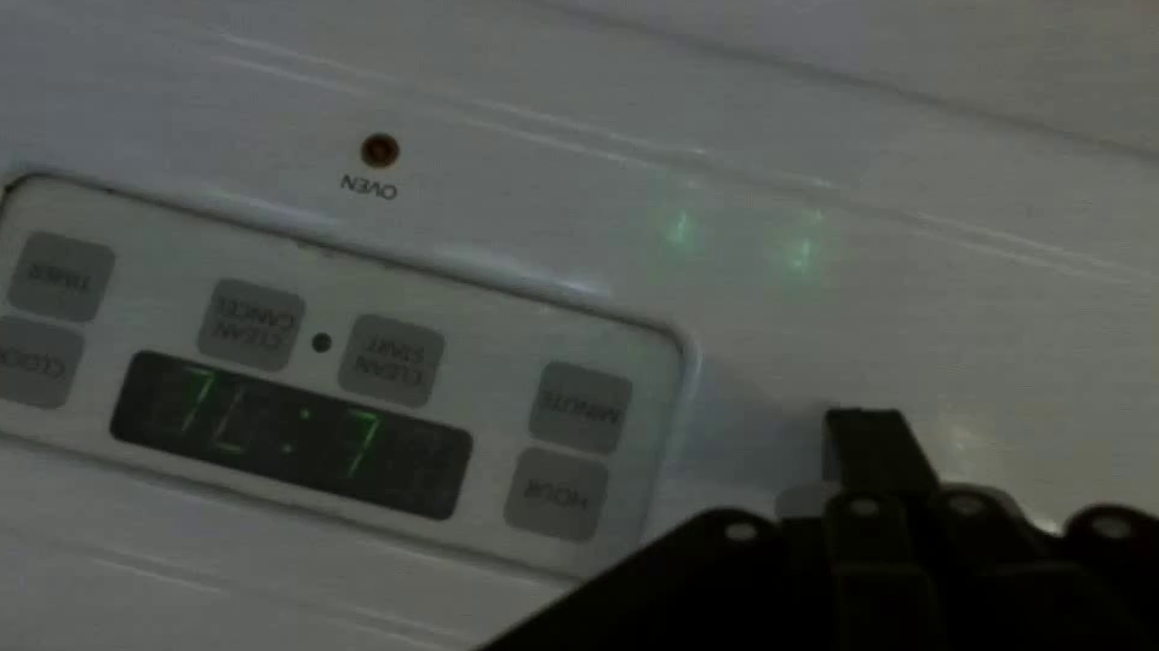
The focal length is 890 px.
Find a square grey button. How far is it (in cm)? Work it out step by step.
Pixel: (29, 363)
Edge pixels: (19, 402), (39, 323)
Size in the image = √((39 - 19)² + (402 - 323)²) = 81 px
Real size ≈ 1.6 cm
Depth = focal length × real size / size in the image = 890 × 1.6 / 81 = 17.6 cm
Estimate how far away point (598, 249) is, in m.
0.185
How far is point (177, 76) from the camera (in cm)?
18.6
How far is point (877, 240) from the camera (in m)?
0.188
